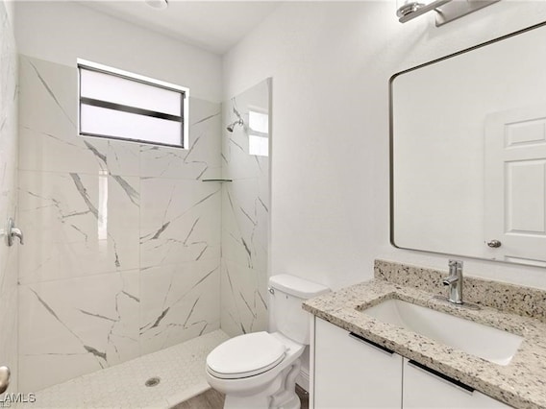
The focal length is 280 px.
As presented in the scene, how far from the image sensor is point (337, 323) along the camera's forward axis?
976mm

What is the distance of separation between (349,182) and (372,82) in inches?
20.9

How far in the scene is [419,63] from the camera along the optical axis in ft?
4.13

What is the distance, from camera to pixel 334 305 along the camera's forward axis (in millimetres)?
1080

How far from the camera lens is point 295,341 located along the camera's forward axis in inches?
64.7

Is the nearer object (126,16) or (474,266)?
(474,266)

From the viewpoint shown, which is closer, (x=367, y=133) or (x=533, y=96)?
(x=533, y=96)

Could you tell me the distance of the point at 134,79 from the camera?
7.54ft

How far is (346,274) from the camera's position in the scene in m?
1.56

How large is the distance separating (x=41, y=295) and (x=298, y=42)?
2.39m

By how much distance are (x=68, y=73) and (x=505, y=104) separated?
2.50 m

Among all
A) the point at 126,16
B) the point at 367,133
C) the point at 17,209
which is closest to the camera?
the point at 367,133

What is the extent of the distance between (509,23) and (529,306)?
1.01 m

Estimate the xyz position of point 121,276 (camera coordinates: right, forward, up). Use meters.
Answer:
(-1.16, 2.17, -0.55)

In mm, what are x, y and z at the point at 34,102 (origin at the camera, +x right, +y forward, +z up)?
(-1542, 1825, 662)

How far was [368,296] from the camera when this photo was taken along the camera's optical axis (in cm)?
117

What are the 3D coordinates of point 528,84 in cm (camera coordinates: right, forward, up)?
(89, 96, 42)

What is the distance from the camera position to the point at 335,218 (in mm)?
1620

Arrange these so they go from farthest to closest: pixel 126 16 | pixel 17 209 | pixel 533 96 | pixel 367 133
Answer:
pixel 126 16 → pixel 17 209 → pixel 367 133 → pixel 533 96

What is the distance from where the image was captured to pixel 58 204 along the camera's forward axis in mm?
1914

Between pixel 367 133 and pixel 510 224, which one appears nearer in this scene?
pixel 510 224

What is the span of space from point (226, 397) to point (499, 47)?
2.05 m

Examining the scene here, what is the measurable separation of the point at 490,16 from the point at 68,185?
2474 mm
